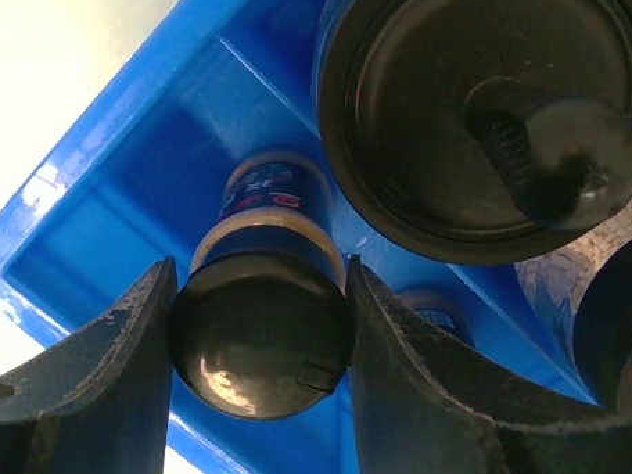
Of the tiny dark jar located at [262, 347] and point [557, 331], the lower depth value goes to the tiny dark jar located at [262, 347].
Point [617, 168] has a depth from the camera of 7 centimeters.
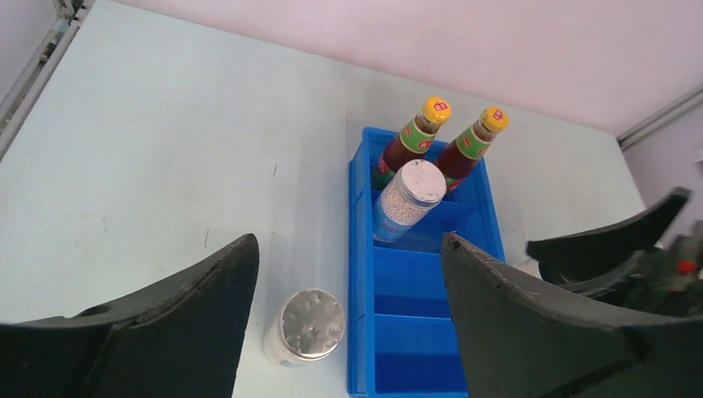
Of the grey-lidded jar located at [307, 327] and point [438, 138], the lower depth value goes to the grey-lidded jar located at [307, 327].
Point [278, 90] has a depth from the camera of 60 centimeters.
